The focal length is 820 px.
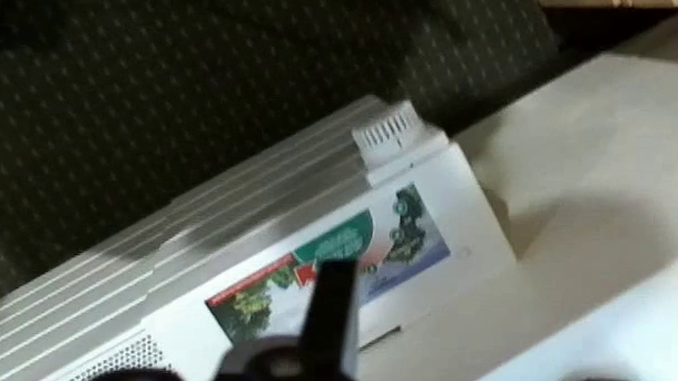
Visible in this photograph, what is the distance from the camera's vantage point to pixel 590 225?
727mm

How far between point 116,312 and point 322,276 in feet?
2.200

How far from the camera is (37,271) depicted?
52.13 inches

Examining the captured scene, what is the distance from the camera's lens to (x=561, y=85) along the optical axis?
3.925 ft

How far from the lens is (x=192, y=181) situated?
1321 millimetres

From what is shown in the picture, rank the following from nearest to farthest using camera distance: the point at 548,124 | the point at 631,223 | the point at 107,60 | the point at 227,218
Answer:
the point at 631,223 < the point at 227,218 < the point at 548,124 < the point at 107,60

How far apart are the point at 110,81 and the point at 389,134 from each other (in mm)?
684

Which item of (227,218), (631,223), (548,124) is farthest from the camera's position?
(548,124)

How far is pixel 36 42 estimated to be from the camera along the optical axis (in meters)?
1.236

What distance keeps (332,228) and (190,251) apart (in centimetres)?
20.9

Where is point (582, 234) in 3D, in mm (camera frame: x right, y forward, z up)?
(220, 717, -40)

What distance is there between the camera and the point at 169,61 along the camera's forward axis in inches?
49.96

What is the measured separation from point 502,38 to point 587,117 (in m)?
0.349

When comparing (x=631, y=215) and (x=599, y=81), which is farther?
(x=599, y=81)

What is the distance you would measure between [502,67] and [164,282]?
2.457 feet

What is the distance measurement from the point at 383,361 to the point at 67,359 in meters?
0.268

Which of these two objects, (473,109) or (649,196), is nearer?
(649,196)

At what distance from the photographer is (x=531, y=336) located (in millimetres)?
597

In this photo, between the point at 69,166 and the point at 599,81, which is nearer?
the point at 599,81

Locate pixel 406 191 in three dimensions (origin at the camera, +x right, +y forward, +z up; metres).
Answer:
(0.059, 0.701, -0.001)

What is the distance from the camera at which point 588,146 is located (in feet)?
2.988

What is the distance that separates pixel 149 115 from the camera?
1.285 metres

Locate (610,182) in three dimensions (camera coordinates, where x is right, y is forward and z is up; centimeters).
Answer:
(27.1, 78.9, 0.8)
